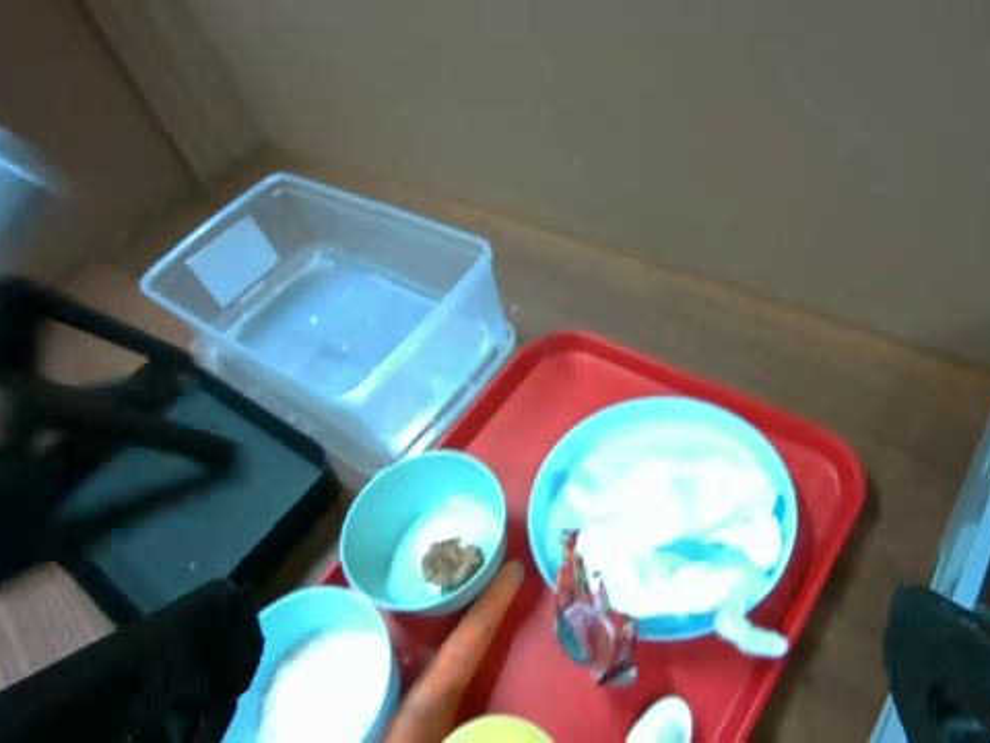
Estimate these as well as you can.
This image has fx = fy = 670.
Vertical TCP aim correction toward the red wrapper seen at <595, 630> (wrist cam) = down
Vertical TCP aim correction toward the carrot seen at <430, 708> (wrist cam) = down
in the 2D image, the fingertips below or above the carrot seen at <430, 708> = above
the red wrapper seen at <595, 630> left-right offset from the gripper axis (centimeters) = right 1.6
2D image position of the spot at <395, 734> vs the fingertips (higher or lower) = lower
